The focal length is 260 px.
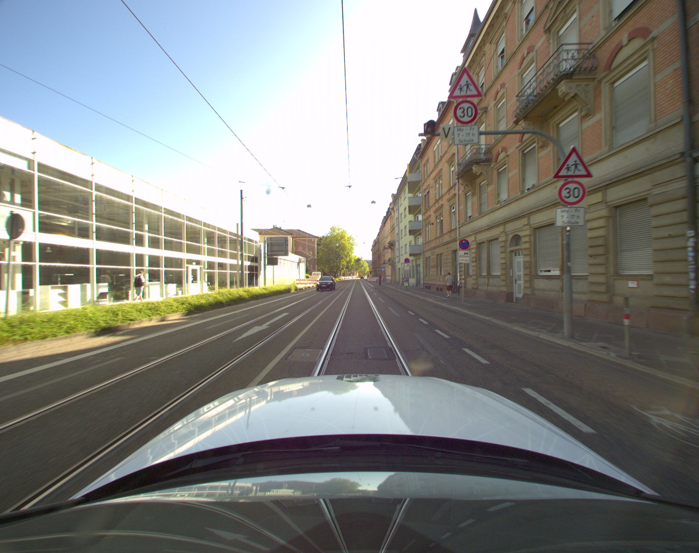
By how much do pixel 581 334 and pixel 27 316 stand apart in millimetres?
13191

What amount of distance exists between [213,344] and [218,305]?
869 centimetres

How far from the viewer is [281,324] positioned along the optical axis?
8.34 metres

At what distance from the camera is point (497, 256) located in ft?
47.7

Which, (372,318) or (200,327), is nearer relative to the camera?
(200,327)

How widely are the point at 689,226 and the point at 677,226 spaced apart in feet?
0.96

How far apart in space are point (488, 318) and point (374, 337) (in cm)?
485

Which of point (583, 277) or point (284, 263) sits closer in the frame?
point (583, 277)

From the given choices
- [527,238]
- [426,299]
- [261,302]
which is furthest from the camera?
[426,299]

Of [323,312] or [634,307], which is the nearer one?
[634,307]

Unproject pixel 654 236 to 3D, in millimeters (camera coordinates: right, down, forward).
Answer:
(7507, -936, 6543)

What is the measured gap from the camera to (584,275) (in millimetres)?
8662

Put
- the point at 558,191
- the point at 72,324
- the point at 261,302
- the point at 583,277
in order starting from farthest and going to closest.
the point at 261,302
the point at 583,277
the point at 72,324
the point at 558,191

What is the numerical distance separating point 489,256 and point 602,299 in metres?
7.44

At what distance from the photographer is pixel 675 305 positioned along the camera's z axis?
6106 millimetres

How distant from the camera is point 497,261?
47.5 ft

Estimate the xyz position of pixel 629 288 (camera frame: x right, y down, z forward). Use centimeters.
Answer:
(768, 38, 732)

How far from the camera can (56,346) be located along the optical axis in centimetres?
584

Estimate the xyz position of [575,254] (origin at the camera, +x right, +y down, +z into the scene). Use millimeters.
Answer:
(7854, -708, 9311)

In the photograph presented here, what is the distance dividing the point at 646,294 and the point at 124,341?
13163 millimetres

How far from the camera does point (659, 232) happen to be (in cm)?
642

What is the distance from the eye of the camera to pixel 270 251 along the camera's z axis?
1373 inches

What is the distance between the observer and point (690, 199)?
232 inches
